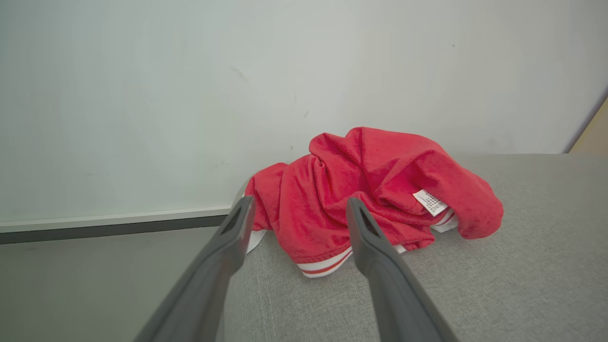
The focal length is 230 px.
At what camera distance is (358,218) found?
9.1 cm

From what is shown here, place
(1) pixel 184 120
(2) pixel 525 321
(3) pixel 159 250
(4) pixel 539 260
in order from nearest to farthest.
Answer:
(2) pixel 525 321
(4) pixel 539 260
(1) pixel 184 120
(3) pixel 159 250

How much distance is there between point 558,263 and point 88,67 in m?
0.737

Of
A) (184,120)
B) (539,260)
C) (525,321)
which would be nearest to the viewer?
(525,321)

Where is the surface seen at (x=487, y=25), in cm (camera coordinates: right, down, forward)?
(45.1, -40.5, 54.8)

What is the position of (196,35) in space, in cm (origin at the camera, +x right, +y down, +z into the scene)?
(-20.4, -29.1, 43.1)

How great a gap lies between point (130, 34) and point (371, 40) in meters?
0.478

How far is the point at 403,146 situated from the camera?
0.237 metres

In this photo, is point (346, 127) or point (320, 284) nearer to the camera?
point (320, 284)

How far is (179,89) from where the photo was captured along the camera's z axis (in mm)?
474

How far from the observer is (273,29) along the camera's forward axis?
458mm

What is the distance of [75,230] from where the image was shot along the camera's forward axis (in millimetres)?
576

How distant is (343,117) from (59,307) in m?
0.757

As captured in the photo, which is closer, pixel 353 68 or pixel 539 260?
pixel 539 260

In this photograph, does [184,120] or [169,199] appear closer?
[184,120]

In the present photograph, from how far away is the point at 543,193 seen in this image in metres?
0.309

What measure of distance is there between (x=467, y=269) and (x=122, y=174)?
0.673 meters

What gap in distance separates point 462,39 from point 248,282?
0.720 metres

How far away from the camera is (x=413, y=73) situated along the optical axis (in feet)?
1.897

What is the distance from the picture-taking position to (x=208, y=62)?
18.16 inches

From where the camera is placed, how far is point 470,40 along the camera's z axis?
0.562m

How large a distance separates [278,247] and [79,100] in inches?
20.23

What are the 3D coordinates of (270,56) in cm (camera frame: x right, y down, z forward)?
(-7.1, -27.8, 48.3)
